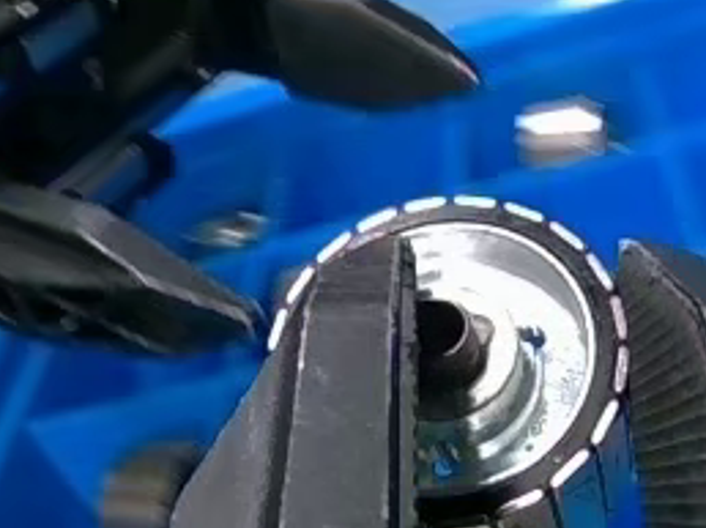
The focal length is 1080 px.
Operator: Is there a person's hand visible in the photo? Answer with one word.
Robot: No
Operator: Assess if the point @ (x=491, y=357) is at a larger distance from the camera than point (x=242, y=151).
Robot: No.
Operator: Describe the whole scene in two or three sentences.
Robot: Black gripper fingers surround a round metal part with a hollow centre post and a dark rim marked by white dashes. Behind it is a bright blue surface with raised dividers, where a few blurry metal pieces are lying. Another set of dark, pointed gripper-like parts reaches in from the left.
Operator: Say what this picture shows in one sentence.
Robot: A black gripper is positioned around a shiny round metal part with a dashed rim, above a blue surface with blurry metal pieces on it.
Operator: depth of point (x=187, y=4)
Round it. Tell me briefly.
Robot: 22 cm or so.
